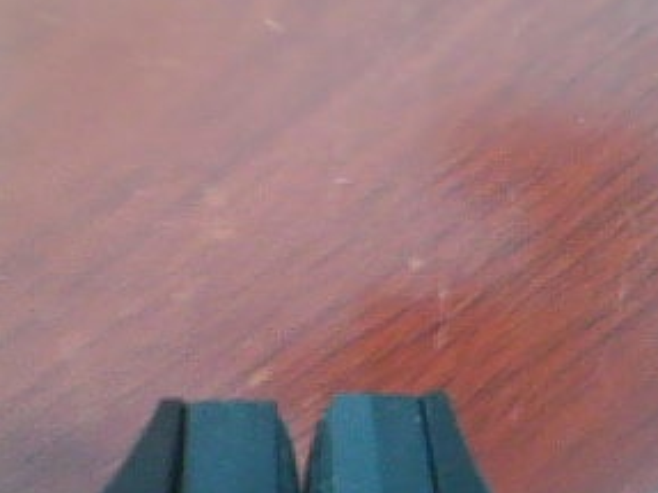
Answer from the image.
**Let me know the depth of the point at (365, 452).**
3.8 in

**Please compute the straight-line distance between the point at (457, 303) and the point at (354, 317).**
0.8 in

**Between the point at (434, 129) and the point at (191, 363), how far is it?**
2.8 in

